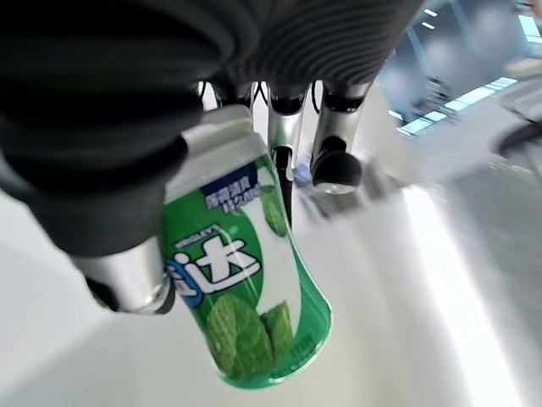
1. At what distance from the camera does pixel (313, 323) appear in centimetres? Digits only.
10.7
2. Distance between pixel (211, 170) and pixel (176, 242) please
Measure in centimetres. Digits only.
2.8
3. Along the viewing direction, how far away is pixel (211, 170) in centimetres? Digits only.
9.3
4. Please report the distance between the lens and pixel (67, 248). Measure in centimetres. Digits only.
6.1
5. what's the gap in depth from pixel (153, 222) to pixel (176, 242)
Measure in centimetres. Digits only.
2.8
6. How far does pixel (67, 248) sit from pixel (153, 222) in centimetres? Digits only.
1.9
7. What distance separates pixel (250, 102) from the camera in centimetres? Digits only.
12.0
